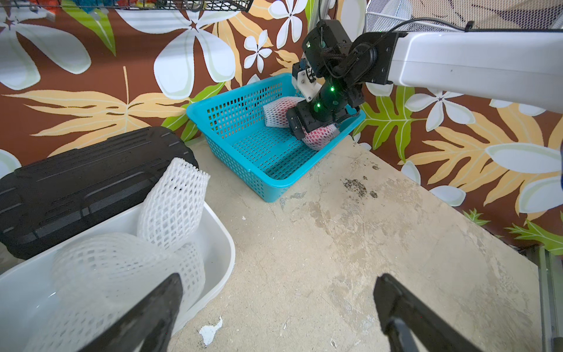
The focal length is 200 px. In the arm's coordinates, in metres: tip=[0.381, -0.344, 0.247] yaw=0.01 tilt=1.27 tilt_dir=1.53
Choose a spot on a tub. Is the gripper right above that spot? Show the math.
Tub: at (219, 243)
Going straight down, the gripper lands at: (251, 350)
Gap right in the image ≈ -0.061 m
Gap up in the image ≈ 0.109 m
Image right, in the arm's axes = (cos(yaw), sin(yaw)) = (cos(0.01), sin(0.01)) = (1.000, 0.010)
Image up, in the arm's axes = (-sin(yaw), cos(yaw)) = (-0.010, 1.000)
Move = gap right · image right + gap up · image up = -0.061 · (1.000, 0.010) + 0.109 · (-0.010, 1.000) = (-0.062, 0.108) m
Goal = tip + move = (0.381, -0.344) + (-0.062, 0.108) = (0.319, -0.236) m
Length of the move = √((-0.062)² + 0.108²) = 0.125 m
Lined up (within 0.02 m)? 0.125 ≥ 0.02, so no
